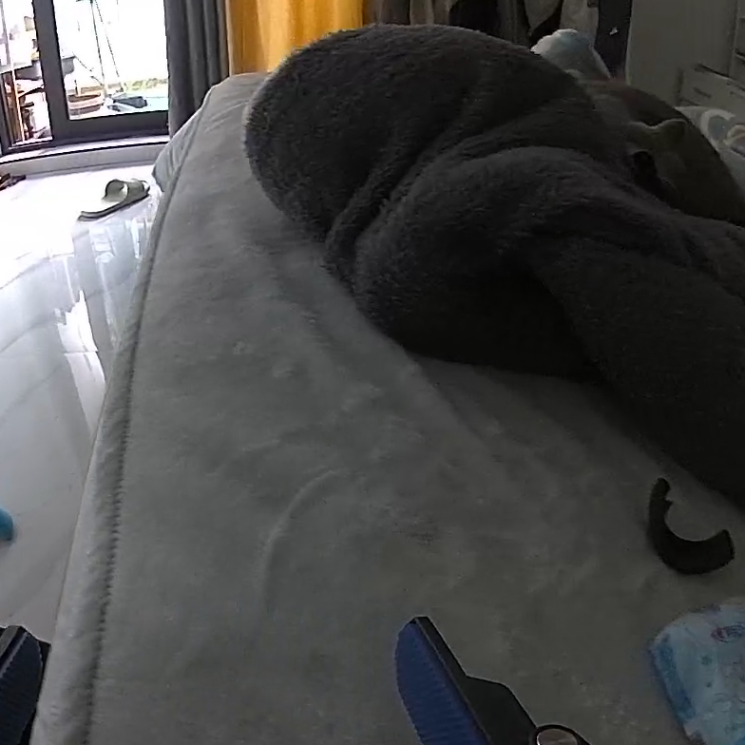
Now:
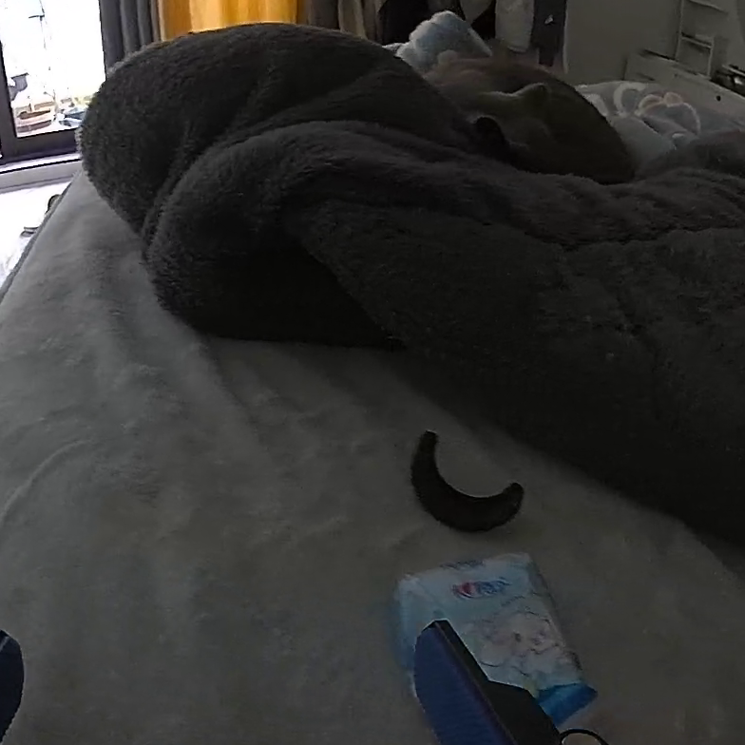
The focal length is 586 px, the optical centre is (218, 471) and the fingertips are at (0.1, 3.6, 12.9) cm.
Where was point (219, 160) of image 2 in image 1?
[461, 172]
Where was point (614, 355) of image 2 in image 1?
out of view
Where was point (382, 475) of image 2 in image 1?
[613, 516]
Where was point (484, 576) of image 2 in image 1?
[725, 620]
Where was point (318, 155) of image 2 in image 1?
[574, 189]
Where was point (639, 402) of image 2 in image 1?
out of view
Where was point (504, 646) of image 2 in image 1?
out of view
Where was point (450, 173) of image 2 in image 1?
[657, 216]
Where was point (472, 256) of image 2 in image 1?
[694, 308]
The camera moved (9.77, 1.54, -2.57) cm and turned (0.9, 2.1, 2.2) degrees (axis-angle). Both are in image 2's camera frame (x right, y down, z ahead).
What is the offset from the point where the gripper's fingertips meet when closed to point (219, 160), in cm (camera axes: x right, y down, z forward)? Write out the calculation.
In image 1: (461, 172)
Lens distortion: too large to triangulate
Estimated depth: about 26.0 cm
Right of the camera: about 0.0 cm
Down from the camera: about -15.4 cm
Offset = (right, down, depth) - fingertips = (0.0, -15.4, 26.0) - (0.1, 3.6, 12.9) = (-0.1, -19.0, 13.1) cm
If I closed now, would that point be between the fingertips? no
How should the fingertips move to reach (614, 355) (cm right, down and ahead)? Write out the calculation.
In image 1: out of view, so can't triangulate
Estimated depth: about 21.6 cm
Right of the camera: about 17.9 cm
Down from the camera: about -5.2 cm
Offset = (right, down, depth) - fingertips = (17.9, -5.2, 21.6) - (0.1, 3.6, 12.9) = (17.8, -8.8, 8.7) cm
If I closed now, would that point be between the fingertips? no
